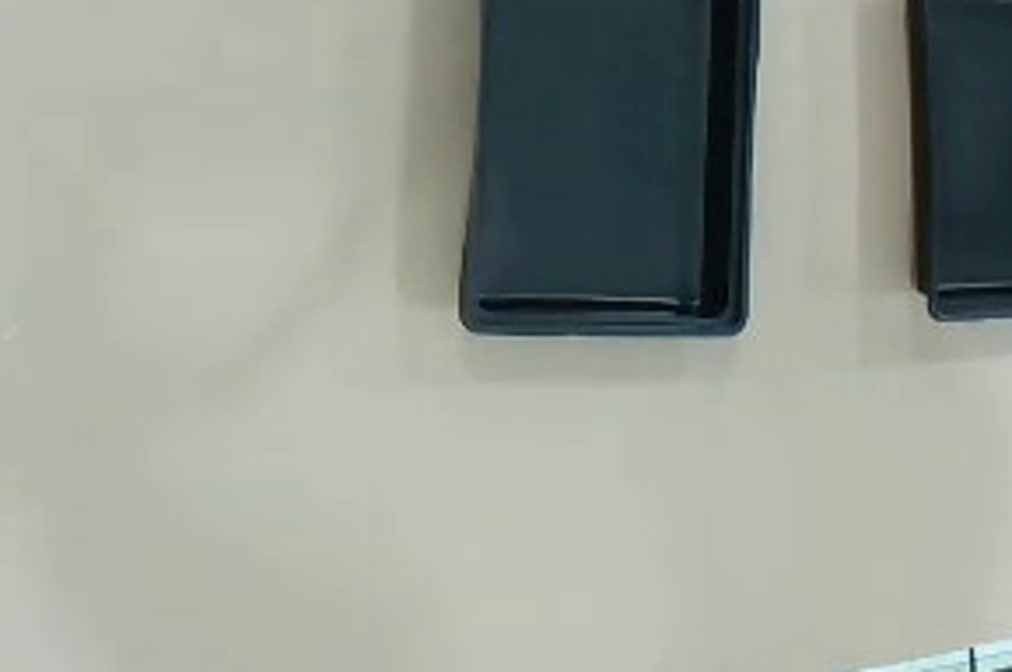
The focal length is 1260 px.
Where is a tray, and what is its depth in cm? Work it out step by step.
Pixel: (618, 22)
Edges: (477, 117), (749, 132)
Apparent size = √((749 - 477)² + (132 - 117)²) = 272 px
Physical size ≈ 12.9 cm
Depth = focal length × physical size / apparent size = 1260 × 12.9 / 272 = 59.8 cm
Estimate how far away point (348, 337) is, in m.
0.557
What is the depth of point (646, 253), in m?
0.602
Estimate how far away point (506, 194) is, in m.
0.576
